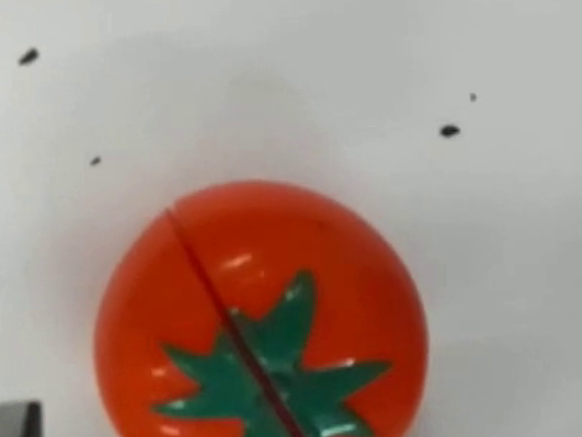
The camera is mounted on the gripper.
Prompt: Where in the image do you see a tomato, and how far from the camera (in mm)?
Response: (263, 349), 164 mm

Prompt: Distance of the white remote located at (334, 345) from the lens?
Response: White remote not visible.

